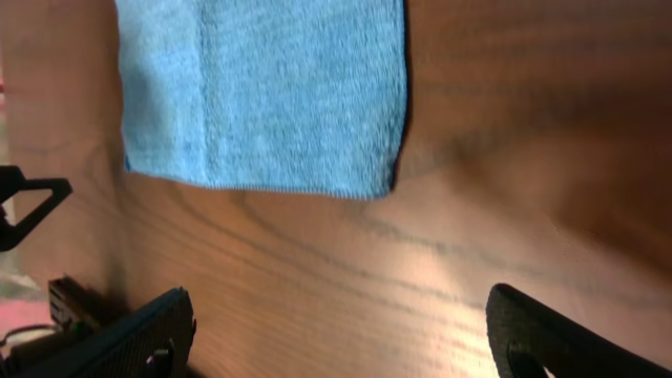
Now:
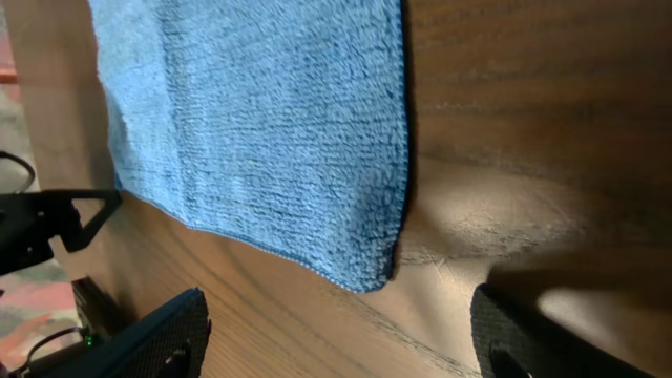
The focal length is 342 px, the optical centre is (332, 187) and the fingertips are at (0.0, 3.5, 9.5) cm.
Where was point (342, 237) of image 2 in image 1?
[356, 157]
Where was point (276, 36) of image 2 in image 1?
[306, 18]
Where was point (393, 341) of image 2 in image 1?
[393, 243]
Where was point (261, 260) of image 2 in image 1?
[277, 204]
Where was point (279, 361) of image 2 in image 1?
[289, 295]
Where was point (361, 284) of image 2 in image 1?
[371, 190]
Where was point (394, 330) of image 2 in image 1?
[394, 233]
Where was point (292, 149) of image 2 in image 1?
[315, 103]
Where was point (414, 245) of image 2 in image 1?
[411, 159]
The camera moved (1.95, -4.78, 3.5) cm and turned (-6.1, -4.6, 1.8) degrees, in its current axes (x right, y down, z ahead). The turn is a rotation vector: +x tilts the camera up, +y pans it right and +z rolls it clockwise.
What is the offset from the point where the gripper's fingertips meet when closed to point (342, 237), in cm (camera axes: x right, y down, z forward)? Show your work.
Match in image 1: (356, 157)
Lens distortion: small
With the camera's turn undone = (356, 157) rotated by (6.1, 4.6, -1.8) degrees = (383, 118)
Shift in y = 118 - 237 = -119 px
Pixels from centre = 118 - 187 = -69 px
Depth = (focal length * move down - pixels from centre * move ahead) / shift = (342 * (-4.78) - (-69) * 3.5) / (-119) = (-1634.76 - (-241.5)) / (-119) = -1393.26 / (-119) = 11.7 cm
Right of the camera = (x - centre x) * depth / focal length = (342 - 332) * 11.7 / 342 = 0.3 cm
Down from the camera = (y - centre y) * depth / focal length = (237 - 187) * 11.7 / 342 = 1.7 cm
Offset = (right, down, depth) - fingertips = (0.3, 1.7, 11.7) - (0.0, 3.5, 9.5) = (0.3, -1.8, 2.2) cm
Between the fingers? no
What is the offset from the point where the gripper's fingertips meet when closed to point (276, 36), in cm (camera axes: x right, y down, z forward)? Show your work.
Match in image 1: (306, 18)
Lens distortion: small
With the camera's turn undone = (306, 18) rotated by (6.1, 4.6, -1.8) degrees = (327, -29)
Shift in y = -29 - 36 = -65 px
Pixels from centre = -29 - 187 = -216 px
Depth = (focal length * move down - pixels from centre * move ahead) / shift = (342 * (-4.78) - (-216) * 3.5) / (-65) = (-1634.76 - (-756)) / (-65) = -878.76 / (-65) = 13.5 cm
Right of the camera = (x - centre x) * depth / focal length = (276 - 332) * 13.5 / 342 = -2.2 cm
Down from the camera = (y - centre y) * depth / focal length = (36 - 187) * 13.5 / 342 = -6.0 cm
Offset = (right, down, depth) - fingertips = (-2.2, -6.0, 13.5) - (0.0, 3.5, 9.5) = (-2.2, -9.5, 4.0) cm
Between the fingers? no
